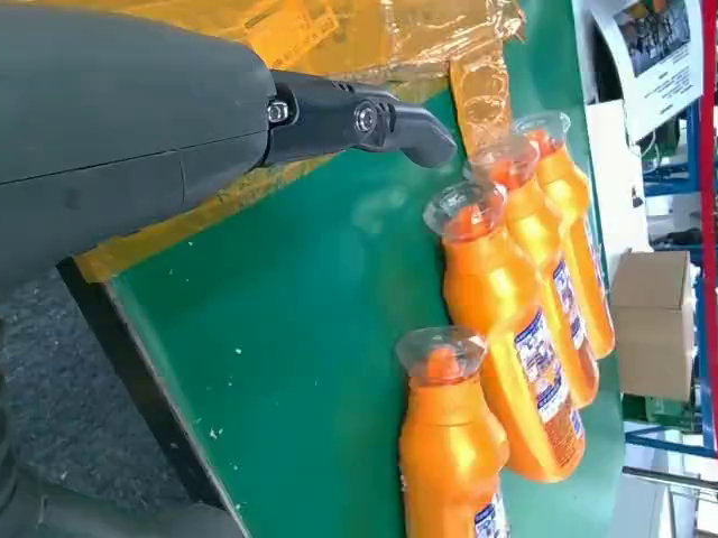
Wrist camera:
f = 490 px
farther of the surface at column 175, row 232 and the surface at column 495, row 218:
The surface at column 495, row 218
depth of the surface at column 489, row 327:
38 centimeters
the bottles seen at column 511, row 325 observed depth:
38 centimeters
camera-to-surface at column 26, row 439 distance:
80 centimeters
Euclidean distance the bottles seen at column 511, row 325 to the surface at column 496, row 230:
8 centimeters
